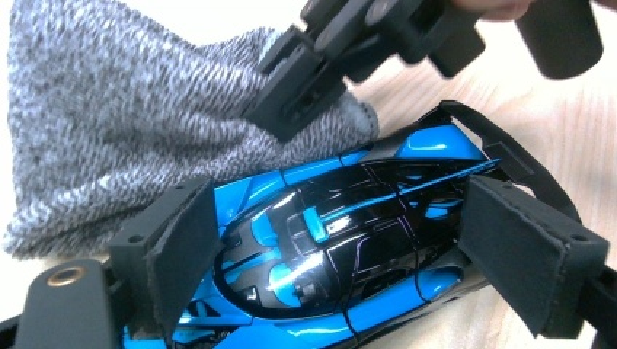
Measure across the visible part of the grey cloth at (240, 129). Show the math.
Real span ≈ 13.3 cm
Edges: (10, 129), (377, 129)
Span in the image = 377 − 10 = 367 px
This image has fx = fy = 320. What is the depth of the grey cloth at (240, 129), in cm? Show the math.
Depth = focal length × real span ÷ span in the image = 320 × 13.3 ÷ 367 = 11.6 cm
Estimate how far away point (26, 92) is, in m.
0.107
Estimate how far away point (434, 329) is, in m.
0.111
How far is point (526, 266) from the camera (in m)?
0.066
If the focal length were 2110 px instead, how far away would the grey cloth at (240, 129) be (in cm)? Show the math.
Depth = focal length × real span ÷ span in the image = 2110 × 13.3 ÷ 367 = 76.5 cm
